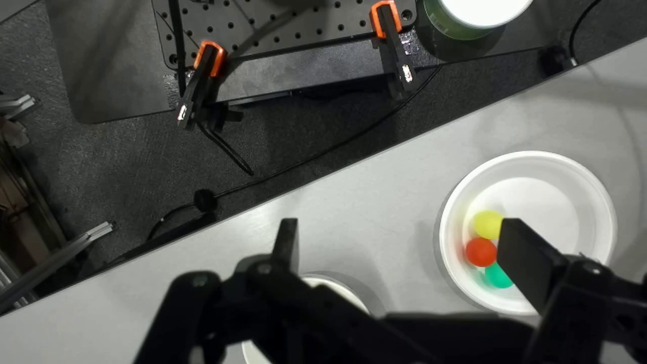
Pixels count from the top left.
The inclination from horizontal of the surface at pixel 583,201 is 42°.
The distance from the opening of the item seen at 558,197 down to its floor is 2.7 cm.
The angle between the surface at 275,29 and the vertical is 87°.
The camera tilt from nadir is 8°.
